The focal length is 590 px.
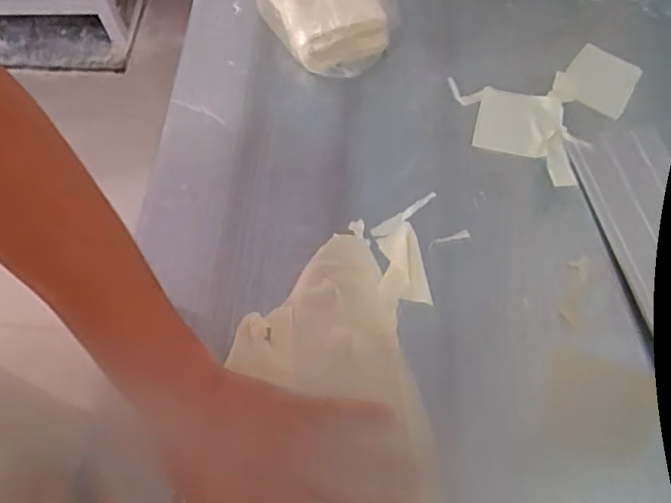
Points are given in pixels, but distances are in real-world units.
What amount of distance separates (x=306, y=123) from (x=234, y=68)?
0.365ft

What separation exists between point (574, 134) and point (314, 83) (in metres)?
0.27

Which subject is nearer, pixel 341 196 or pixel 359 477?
pixel 359 477

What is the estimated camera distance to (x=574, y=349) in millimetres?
491

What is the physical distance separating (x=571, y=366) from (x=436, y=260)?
0.470 ft

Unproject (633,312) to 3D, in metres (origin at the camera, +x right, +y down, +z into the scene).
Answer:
(0.260, 0.053, 0.513)

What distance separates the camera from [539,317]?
504 millimetres

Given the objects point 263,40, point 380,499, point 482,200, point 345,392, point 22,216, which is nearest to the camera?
point 22,216

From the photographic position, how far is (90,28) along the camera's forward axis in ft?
5.51

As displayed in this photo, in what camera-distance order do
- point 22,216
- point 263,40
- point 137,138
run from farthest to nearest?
point 137,138 > point 263,40 > point 22,216

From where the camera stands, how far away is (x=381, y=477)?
1.409ft

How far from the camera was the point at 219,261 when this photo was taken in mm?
539

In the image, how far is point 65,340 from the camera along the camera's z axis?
4.796 feet

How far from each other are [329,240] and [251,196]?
9.6cm

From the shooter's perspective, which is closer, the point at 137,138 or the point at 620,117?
the point at 620,117

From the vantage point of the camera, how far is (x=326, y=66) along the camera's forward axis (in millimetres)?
619

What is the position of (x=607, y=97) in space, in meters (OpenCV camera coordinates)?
(0.278, -0.158, 0.602)

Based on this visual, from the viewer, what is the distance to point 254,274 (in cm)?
53.3

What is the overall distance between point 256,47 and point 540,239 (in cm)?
37.2

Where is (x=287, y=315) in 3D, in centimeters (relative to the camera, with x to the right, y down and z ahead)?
(-4.1, 5.5, 50.7)

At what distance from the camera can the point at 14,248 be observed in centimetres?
33.9

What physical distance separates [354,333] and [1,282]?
150.8 cm

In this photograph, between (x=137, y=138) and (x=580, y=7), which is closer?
(x=580, y=7)
